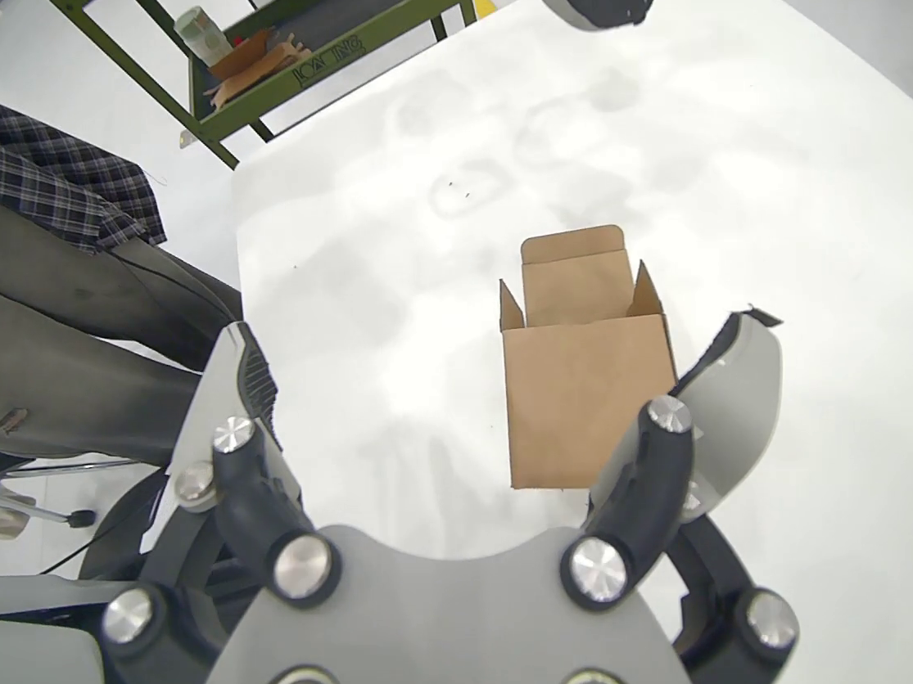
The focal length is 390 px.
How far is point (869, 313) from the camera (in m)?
0.241
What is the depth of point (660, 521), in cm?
6.6
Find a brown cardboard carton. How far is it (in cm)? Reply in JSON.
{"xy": [589, 348], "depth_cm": 20.1}
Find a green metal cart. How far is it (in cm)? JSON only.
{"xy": [345, 18], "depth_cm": 83.7}
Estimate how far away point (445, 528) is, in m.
0.267
